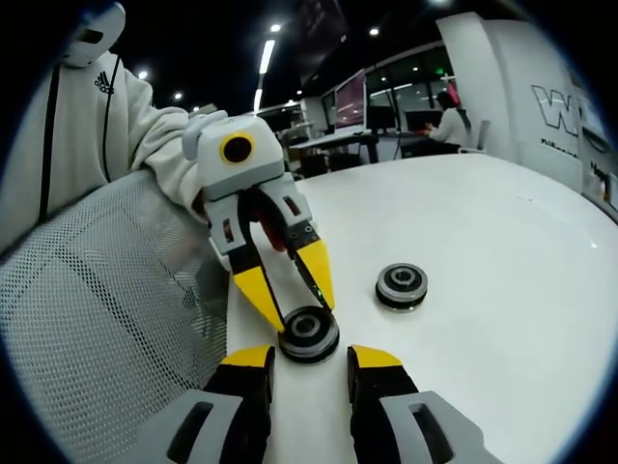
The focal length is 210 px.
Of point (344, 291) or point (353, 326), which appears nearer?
point (353, 326)

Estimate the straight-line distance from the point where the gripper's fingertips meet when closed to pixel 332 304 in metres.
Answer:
0.026

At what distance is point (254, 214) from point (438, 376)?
21.3cm

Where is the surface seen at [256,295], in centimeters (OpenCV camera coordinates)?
(-3.5, 3.3, 12.5)

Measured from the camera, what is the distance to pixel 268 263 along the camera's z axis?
0.790 feet

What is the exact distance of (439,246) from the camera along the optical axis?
0.661ft

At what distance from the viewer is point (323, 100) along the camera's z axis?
4422mm

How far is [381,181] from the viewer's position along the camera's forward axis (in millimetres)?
441

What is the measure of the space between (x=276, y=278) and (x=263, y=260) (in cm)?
4.7

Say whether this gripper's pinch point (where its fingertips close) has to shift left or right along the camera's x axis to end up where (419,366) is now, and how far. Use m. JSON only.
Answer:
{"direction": "right", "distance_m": 0.066}

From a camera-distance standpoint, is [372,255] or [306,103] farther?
[306,103]

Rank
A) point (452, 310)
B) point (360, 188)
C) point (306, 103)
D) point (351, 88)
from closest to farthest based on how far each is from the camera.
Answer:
point (452, 310) < point (360, 188) < point (351, 88) < point (306, 103)

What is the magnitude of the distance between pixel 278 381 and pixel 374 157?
84.7 centimetres

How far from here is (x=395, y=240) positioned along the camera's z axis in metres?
0.230

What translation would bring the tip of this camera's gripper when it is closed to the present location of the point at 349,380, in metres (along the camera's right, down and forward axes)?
(0.018, 0.017, -0.027)

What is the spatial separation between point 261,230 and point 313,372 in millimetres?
256

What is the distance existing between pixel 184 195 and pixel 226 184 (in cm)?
12.0

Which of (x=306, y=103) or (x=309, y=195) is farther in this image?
(x=306, y=103)

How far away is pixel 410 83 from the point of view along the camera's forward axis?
8.457ft

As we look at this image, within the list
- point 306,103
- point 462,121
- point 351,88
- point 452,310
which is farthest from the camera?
point 306,103

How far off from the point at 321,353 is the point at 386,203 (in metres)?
0.281

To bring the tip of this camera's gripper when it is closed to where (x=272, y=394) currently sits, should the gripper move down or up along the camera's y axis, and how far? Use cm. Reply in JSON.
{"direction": "down", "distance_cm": 3.6}

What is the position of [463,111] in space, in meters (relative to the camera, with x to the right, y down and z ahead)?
(1.667, -1.463, 1.410)

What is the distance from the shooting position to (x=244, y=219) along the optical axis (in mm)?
171

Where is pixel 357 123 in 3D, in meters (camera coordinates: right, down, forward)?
(0.166, -0.437, 0.630)

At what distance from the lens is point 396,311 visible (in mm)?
144

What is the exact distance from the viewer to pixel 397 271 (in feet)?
0.506
